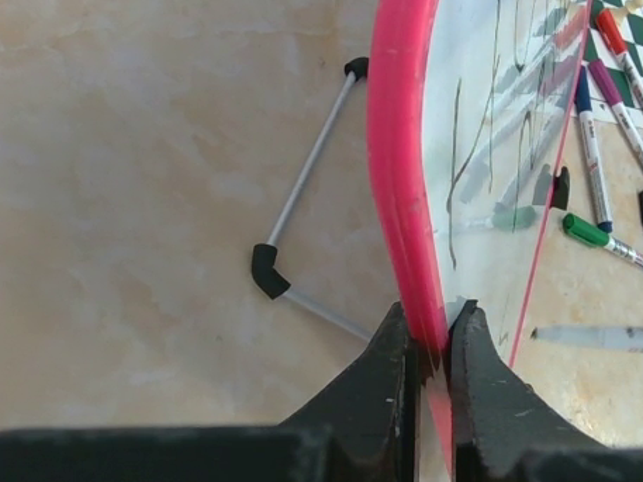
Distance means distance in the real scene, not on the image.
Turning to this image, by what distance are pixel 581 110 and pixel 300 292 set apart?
11.75 inches

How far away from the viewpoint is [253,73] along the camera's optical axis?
32.2 cm

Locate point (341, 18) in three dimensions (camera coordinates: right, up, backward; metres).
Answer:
(0.013, 0.131, -0.364)

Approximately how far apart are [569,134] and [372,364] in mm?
402

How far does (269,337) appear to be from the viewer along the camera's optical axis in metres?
0.283

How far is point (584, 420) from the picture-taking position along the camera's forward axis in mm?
366

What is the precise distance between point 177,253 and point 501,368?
0.197 metres

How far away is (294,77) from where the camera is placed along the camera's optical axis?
33.3 cm

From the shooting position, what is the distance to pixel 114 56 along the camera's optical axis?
11.40 inches

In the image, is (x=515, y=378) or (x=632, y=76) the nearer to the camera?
(x=515, y=378)

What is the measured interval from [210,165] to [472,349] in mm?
207

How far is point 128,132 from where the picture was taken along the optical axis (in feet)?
0.925

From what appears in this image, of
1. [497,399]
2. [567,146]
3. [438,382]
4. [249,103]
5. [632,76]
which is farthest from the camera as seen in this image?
[632,76]

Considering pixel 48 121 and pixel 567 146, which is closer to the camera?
pixel 48 121

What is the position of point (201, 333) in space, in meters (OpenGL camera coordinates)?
(-0.049, -0.039, -0.270)

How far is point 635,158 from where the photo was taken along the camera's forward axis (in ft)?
1.600

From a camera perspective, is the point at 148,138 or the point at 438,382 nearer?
the point at 438,382

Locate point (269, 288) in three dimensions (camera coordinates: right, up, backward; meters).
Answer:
(-0.022, -0.022, -0.286)

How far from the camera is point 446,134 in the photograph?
0.372ft

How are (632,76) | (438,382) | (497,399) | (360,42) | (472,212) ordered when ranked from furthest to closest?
(632,76), (360,42), (472,212), (438,382), (497,399)

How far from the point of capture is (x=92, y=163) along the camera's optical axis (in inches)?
10.66

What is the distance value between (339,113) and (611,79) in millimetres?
281
